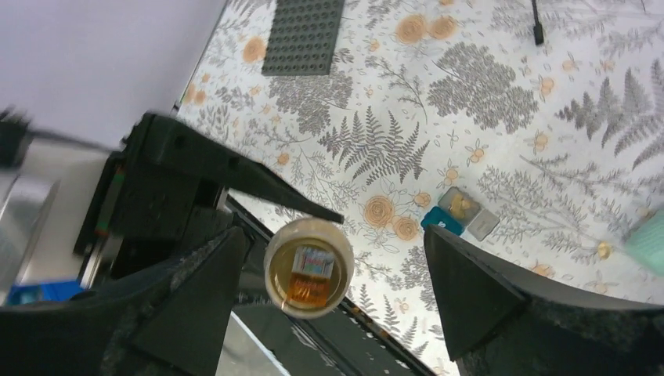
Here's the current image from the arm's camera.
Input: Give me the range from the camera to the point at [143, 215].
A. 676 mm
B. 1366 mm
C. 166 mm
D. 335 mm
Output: C. 166 mm
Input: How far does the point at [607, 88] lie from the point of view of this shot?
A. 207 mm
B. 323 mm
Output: B. 323 mm
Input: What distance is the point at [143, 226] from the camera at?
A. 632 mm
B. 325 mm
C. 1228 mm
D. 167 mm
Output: D. 167 mm
